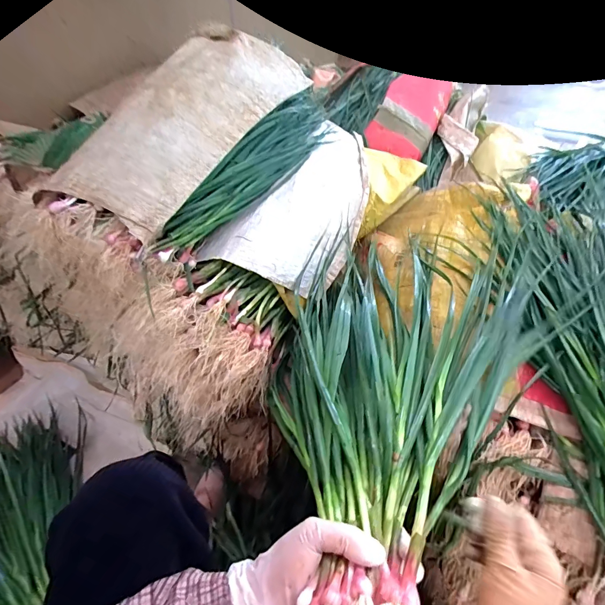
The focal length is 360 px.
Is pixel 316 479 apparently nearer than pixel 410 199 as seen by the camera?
Yes

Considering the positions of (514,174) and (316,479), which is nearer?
(316,479)

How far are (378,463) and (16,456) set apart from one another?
0.891 meters

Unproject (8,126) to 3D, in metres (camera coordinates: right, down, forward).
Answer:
(-0.766, -0.459, 0.943)

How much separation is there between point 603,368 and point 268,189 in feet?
1.757

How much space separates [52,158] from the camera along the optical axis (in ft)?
2.152

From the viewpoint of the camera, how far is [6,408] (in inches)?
38.67

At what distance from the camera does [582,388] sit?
1.447ft

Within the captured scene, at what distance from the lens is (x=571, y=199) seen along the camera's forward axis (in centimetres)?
74.2

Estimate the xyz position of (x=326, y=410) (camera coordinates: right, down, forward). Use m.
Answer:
(0.026, 0.118, 0.398)

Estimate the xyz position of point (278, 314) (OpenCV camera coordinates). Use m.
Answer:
(-0.038, 0.019, 0.565)

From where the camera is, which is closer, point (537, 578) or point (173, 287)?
point (537, 578)

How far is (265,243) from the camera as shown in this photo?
557 mm

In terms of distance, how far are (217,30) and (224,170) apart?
345 millimetres

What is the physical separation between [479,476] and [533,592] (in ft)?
0.541

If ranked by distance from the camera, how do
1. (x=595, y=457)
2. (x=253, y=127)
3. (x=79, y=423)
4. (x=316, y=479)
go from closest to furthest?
(x=316, y=479) < (x=595, y=457) < (x=253, y=127) < (x=79, y=423)

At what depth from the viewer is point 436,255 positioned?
1.937 feet

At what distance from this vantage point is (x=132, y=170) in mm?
492

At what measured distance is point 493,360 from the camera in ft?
1.367

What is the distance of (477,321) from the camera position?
49.2 cm

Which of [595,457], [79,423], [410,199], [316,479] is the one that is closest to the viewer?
[316,479]

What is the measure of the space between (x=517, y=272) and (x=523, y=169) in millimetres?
439

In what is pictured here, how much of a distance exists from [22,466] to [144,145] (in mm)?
782
